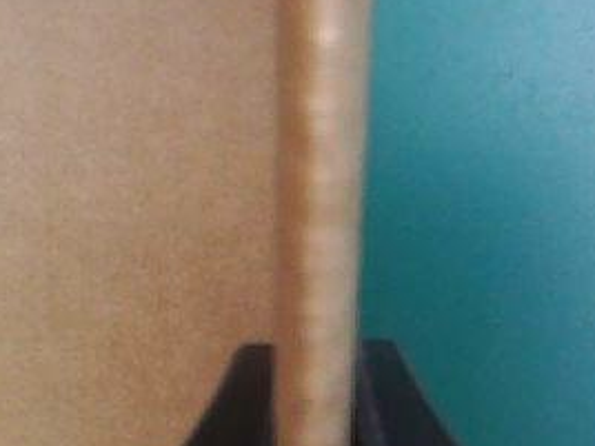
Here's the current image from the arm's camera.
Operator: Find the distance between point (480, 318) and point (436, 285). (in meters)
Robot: 0.016 meters
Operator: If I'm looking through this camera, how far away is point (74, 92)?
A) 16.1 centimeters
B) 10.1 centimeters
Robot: A
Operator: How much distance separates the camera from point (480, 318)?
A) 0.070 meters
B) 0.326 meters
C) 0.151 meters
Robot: B
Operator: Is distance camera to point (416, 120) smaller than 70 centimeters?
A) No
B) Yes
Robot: B
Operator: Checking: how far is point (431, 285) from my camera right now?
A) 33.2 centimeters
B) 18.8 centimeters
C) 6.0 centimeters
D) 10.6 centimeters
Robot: A
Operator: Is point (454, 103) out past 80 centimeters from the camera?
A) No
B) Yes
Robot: A
